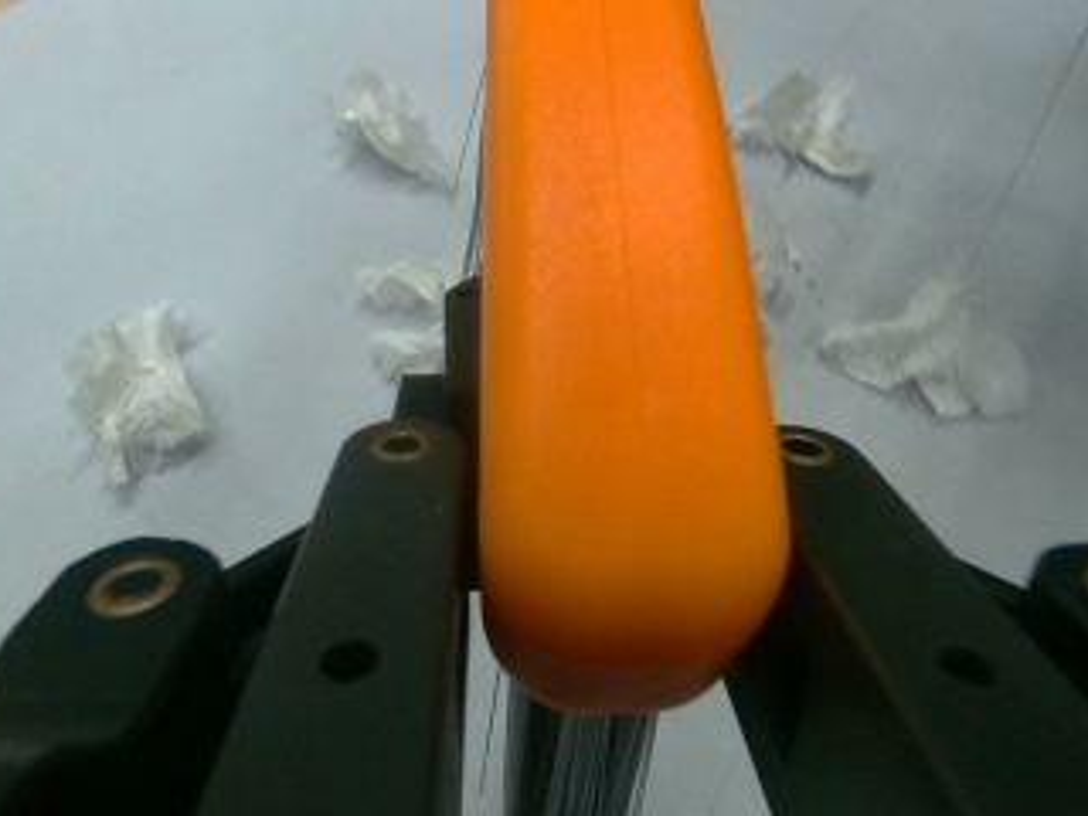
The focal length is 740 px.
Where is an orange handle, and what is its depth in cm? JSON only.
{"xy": [634, 481], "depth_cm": 6.7}
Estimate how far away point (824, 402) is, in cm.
23.0
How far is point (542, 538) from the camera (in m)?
0.066
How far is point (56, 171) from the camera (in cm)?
26.3
